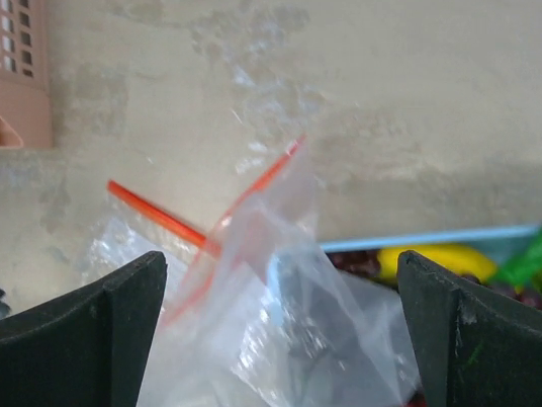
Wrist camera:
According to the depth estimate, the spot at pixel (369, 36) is 0.38 metres from the camera.
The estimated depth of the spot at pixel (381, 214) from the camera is 0.38 metres.
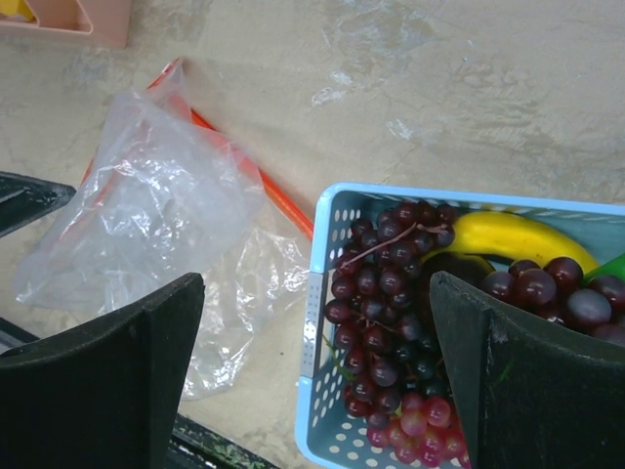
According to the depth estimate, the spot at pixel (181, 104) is 0.40 metres from the camera.
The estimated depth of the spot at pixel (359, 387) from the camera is 0.26 metres.
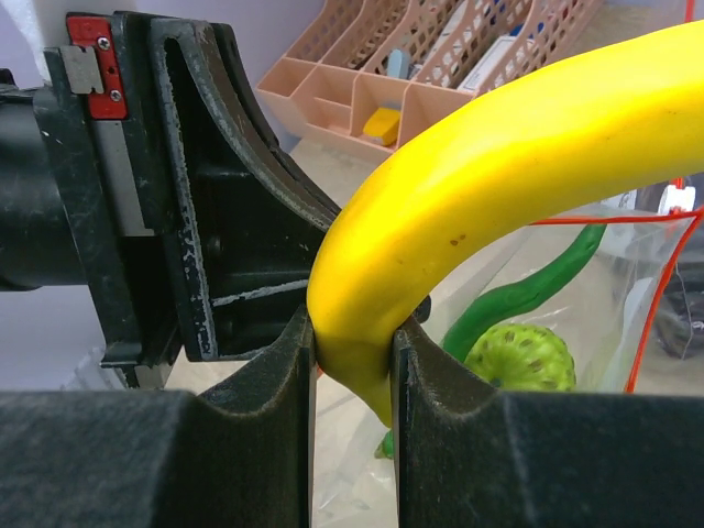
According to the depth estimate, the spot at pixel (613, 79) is 0.08 metres from the camera.
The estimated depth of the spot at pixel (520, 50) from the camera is 0.45 metres.
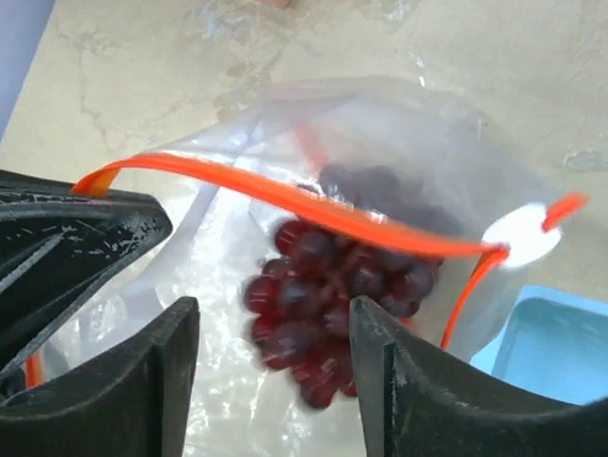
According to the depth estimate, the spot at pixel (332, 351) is 0.21 metres from the camera.
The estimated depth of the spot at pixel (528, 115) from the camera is 0.31 metres.
